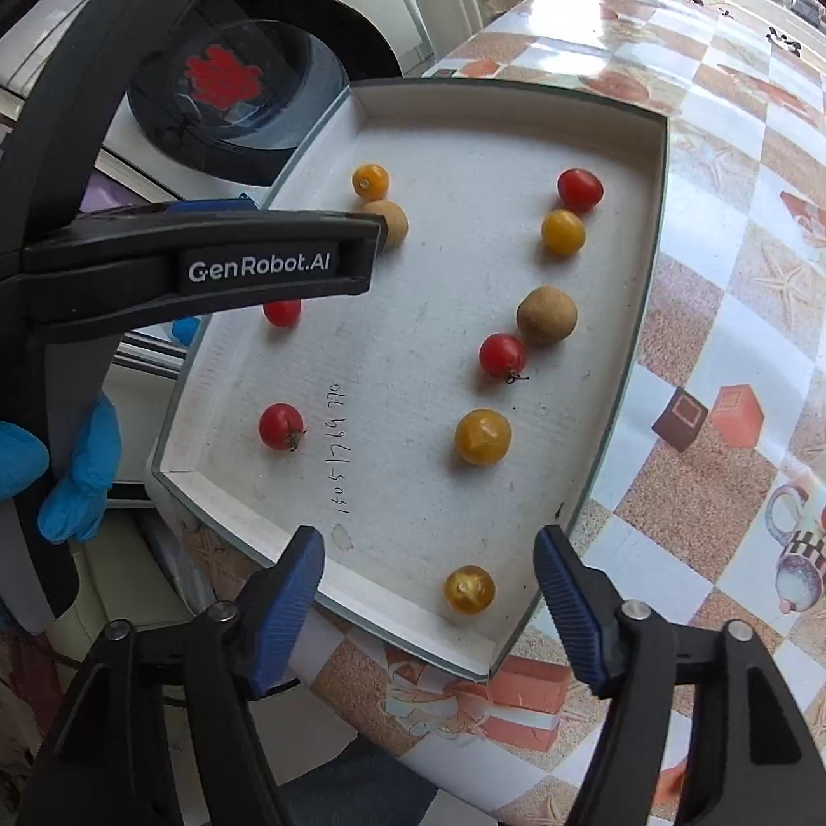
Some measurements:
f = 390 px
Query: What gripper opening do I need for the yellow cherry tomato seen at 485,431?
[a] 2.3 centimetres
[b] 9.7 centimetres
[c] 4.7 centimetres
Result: a
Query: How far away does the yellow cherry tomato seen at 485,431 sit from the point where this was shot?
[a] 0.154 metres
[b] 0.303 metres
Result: a
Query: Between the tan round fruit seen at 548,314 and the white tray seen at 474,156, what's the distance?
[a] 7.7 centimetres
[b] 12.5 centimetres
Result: b
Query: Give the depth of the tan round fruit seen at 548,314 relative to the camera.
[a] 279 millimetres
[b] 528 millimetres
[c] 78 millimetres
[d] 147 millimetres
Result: d
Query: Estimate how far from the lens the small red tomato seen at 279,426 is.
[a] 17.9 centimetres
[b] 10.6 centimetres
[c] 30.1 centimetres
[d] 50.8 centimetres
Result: a
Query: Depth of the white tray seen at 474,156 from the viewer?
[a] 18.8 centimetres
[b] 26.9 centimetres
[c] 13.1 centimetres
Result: a
